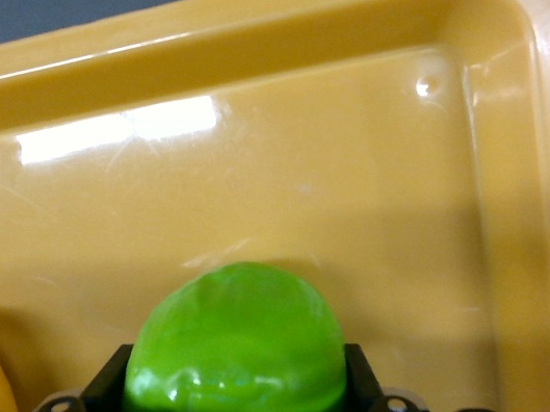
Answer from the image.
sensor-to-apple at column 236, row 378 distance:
10.7 cm
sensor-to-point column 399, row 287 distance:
16.9 cm
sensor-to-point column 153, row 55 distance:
14.2 cm
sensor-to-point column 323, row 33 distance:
14.6 cm
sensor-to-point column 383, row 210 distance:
16.7 cm
